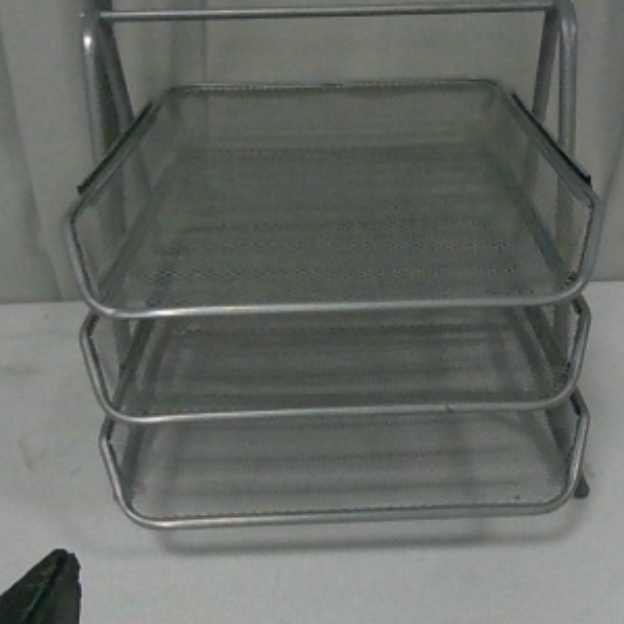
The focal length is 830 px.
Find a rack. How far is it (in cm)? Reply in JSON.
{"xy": [430, 347], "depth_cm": 66.3}
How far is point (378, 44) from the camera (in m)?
0.631
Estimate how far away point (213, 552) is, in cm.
48.3
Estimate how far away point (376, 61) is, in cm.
63.8
